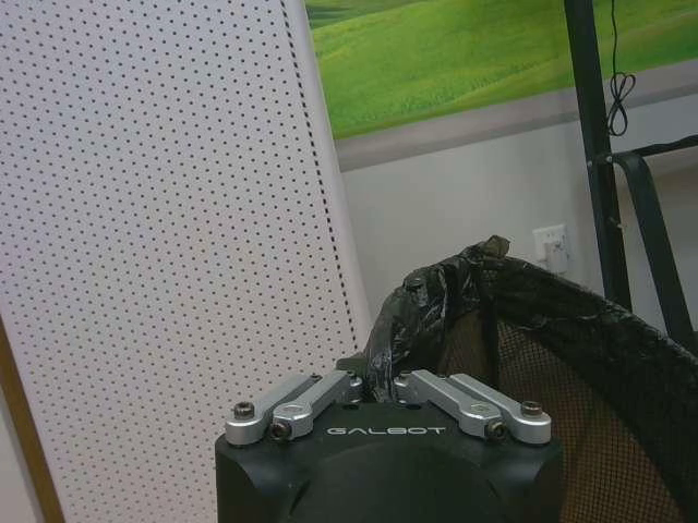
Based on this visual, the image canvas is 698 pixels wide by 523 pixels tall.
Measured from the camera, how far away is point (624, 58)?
1.075 metres

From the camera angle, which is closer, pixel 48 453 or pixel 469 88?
pixel 48 453

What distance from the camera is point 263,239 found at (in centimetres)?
62.2

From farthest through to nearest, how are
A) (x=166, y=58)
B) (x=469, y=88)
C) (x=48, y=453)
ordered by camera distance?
(x=469, y=88), (x=48, y=453), (x=166, y=58)

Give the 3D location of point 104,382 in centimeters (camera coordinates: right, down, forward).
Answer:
(-37.5, 17.4, 65.2)

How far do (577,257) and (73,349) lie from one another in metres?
1.152

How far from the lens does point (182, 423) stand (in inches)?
25.94

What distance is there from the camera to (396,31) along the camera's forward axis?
3.539 feet

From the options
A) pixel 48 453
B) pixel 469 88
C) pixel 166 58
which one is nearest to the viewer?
pixel 166 58

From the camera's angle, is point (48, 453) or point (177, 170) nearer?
point (177, 170)

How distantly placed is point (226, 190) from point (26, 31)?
345mm

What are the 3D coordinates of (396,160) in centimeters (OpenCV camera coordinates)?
(12.0, -28.4, 112.3)

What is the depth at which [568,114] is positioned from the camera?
109.7 cm

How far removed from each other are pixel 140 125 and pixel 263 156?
0.589 feet

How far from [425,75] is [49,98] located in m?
0.828

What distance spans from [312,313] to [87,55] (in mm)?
479

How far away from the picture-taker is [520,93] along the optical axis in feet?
3.582

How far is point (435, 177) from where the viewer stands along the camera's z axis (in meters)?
1.126

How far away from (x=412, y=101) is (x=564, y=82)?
38.8 centimetres

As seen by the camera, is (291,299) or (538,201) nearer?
(291,299)

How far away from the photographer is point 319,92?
0.622 metres

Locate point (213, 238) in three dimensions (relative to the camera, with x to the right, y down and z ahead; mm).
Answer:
(-199, -45, 622)

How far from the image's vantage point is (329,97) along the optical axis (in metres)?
1.093
